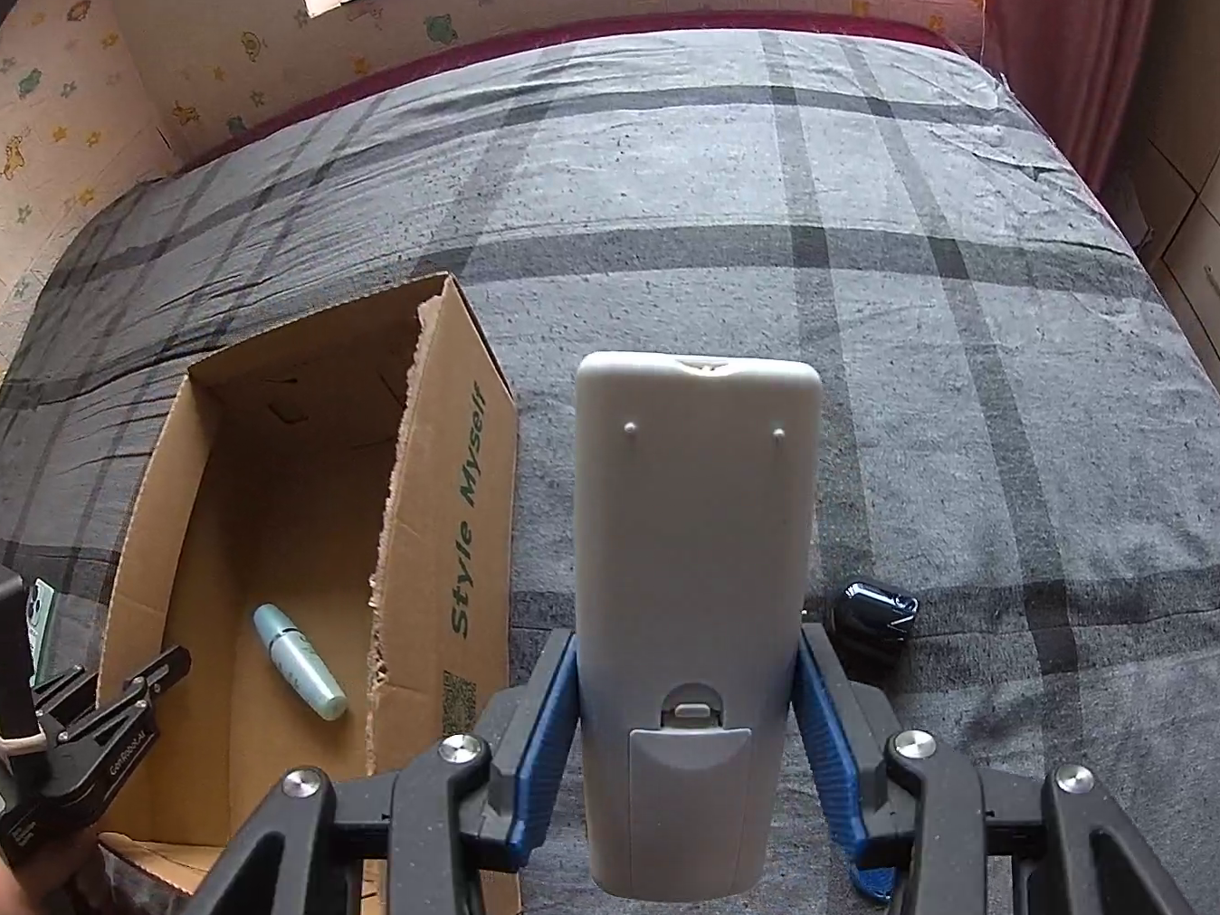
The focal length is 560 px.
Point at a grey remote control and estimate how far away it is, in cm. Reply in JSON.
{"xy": [692, 593], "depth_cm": 9.2}
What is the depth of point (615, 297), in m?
0.381
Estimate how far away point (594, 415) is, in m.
0.086
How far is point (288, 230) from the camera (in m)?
0.502
